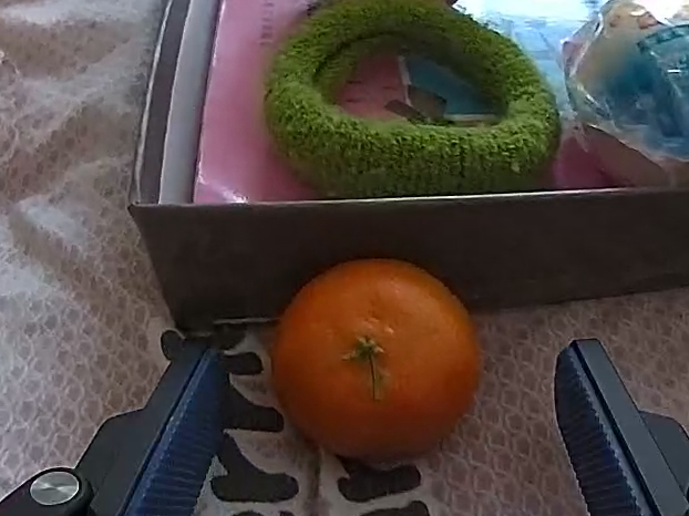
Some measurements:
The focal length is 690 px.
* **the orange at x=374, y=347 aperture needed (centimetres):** 3.7
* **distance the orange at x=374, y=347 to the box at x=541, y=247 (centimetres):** 4.4
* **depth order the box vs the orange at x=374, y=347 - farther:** box
